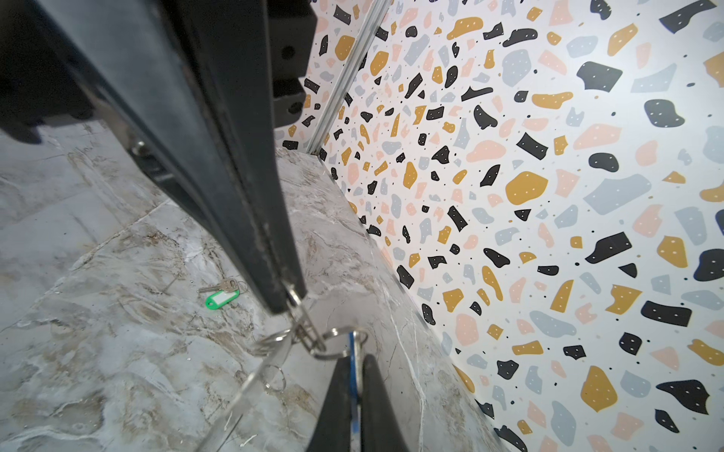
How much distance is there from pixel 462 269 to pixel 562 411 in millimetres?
269

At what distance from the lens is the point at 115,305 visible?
0.300 metres

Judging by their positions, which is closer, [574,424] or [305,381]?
[305,381]

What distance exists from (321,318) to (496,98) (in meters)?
0.526

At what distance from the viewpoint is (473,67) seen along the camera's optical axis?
540 millimetres

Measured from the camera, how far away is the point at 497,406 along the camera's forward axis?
50.1 cm

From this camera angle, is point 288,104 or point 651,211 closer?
point 288,104

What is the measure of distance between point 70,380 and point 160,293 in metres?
0.109

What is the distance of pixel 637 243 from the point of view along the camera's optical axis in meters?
0.376

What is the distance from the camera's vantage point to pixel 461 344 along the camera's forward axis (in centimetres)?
55.3

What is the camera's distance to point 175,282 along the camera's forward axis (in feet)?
1.158

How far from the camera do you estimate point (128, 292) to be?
0.315m

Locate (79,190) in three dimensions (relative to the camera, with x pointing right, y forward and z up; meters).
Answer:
(-0.404, 0.369, 0.046)

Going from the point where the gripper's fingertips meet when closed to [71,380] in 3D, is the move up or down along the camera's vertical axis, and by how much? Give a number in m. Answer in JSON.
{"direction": "down", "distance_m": 0.091}

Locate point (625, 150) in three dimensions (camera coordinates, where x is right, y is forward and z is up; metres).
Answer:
(0.412, 0.386, 0.105)

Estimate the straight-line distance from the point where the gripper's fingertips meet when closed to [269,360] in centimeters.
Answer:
30.9

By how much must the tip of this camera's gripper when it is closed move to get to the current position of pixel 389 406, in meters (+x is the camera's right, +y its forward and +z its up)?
(0.010, -0.024, 0.003)

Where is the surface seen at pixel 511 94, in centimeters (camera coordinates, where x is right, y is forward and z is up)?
(30.3, 49.2, 23.6)

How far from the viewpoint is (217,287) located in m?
0.379

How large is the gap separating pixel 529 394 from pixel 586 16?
2.032 ft

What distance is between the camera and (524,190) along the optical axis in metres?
0.477

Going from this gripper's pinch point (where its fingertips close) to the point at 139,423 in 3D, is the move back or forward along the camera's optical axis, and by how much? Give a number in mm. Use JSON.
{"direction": "forward", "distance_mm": 153}

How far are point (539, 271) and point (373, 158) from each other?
18.62 inches

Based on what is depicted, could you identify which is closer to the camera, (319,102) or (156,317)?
(156,317)

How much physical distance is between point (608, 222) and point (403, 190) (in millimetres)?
389

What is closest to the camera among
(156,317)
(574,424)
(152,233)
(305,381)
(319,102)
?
(156,317)

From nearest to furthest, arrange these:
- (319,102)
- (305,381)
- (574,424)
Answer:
(305,381)
(574,424)
(319,102)
